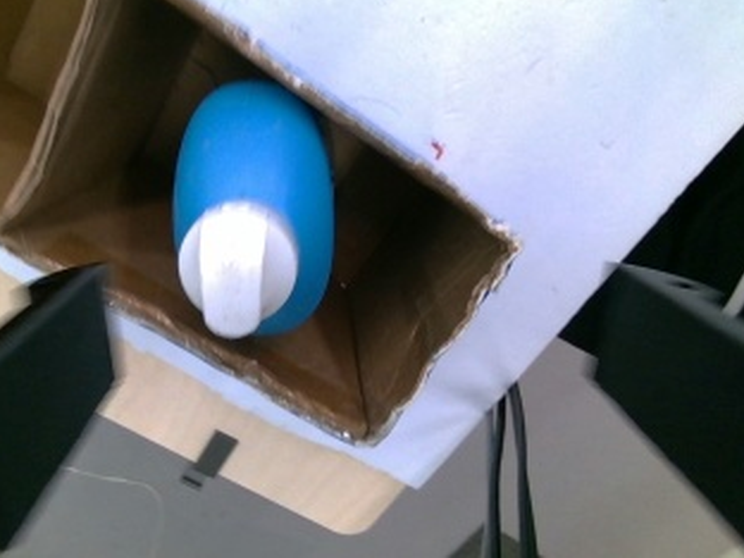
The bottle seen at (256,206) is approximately 5 cm in width.
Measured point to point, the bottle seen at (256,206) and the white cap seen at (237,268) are 2 cm apart.
